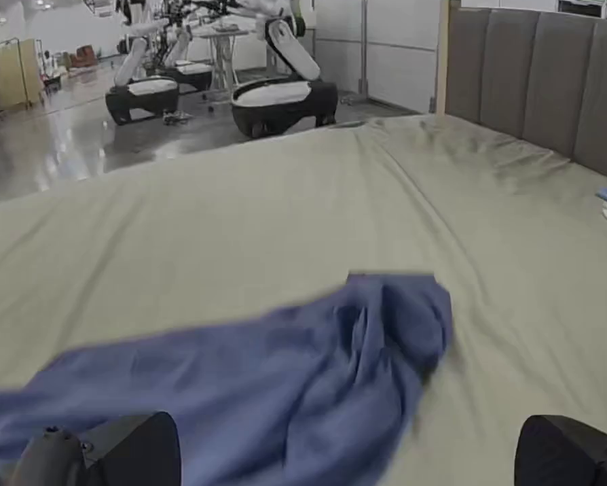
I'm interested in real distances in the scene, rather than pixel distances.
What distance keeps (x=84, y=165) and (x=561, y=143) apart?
2911 millimetres

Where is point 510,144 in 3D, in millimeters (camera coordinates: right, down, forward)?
(507, -247, 843)

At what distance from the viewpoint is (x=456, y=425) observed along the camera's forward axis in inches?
10.31

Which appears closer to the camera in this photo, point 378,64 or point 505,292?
point 505,292

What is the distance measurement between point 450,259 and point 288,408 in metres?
0.291

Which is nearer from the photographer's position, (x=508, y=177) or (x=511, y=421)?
(x=511, y=421)

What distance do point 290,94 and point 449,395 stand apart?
239.4 centimetres

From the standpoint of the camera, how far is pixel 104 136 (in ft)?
10.717

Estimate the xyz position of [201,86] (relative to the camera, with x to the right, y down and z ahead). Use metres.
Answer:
(-1.320, -1.964, 4.562)

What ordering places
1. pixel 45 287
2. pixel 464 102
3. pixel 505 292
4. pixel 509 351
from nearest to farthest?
1. pixel 509 351
2. pixel 505 292
3. pixel 45 287
4. pixel 464 102

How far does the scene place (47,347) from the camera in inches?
14.02

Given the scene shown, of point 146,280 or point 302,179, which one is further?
point 302,179

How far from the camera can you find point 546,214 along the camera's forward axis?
1.763 ft

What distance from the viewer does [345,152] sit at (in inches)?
32.77

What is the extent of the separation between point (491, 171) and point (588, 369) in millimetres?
504

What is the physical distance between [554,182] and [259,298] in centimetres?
61.1

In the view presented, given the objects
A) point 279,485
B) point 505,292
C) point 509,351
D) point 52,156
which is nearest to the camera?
point 279,485

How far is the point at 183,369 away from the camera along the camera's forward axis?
0.310m

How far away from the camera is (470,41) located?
950 millimetres

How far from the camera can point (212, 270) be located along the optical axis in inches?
18.37

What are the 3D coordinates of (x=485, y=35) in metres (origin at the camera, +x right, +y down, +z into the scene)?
(0.493, -0.584, 0.890)

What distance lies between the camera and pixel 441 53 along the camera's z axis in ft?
3.538

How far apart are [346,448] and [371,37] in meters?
3.504
